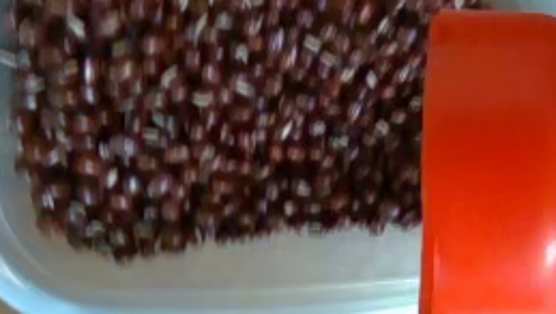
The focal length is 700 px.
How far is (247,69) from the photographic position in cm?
20.2

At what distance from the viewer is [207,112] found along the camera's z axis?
205 mm

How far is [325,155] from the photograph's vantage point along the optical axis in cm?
21.1

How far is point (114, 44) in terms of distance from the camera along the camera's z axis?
0.645 ft

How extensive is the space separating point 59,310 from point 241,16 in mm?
90

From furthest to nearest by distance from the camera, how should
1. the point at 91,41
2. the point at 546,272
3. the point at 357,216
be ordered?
the point at 357,216, the point at 91,41, the point at 546,272

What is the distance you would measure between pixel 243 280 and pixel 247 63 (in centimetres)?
6.3

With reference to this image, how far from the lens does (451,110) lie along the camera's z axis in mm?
103

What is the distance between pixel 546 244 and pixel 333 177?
0.387ft

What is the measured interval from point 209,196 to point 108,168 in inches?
1.10

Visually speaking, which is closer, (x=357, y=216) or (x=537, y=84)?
(x=537, y=84)

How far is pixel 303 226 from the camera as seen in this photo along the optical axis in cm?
21.6

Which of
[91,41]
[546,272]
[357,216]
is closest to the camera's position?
[546,272]

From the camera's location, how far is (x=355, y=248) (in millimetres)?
214

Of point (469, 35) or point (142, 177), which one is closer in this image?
point (469, 35)

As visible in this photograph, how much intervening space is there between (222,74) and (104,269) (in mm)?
63

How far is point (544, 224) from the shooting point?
0.097m

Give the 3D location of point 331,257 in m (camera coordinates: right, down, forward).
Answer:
(0.017, 0.030, 0.213)

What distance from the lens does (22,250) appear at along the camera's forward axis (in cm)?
19.4

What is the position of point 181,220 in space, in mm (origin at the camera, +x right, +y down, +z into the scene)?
(-26, 18, 213)

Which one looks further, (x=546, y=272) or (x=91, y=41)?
(x=91, y=41)

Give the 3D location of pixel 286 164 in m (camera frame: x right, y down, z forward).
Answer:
(0.003, 0.002, 0.211)

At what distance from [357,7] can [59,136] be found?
0.286ft
